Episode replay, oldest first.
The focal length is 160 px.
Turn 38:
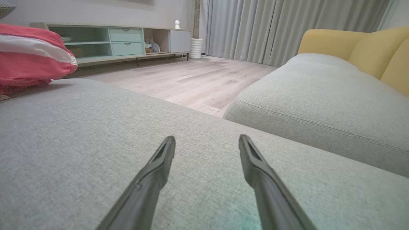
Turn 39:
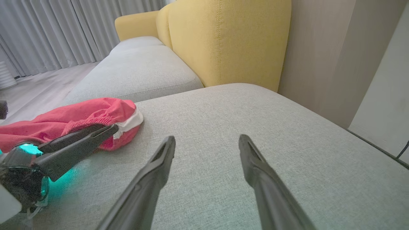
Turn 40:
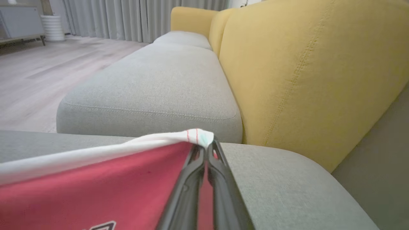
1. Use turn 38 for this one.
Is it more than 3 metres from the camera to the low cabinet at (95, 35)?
nope
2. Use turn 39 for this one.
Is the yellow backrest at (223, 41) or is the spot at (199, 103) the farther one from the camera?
As for the yellow backrest at (223, 41) and the spot at (199, 103), the farther away is the yellow backrest at (223, 41).
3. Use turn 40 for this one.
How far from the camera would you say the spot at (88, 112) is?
The depth of the spot at (88, 112) is 0.42 metres.
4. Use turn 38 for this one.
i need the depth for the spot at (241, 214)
The camera sees the spot at (241, 214) at a depth of 0.10 metres.
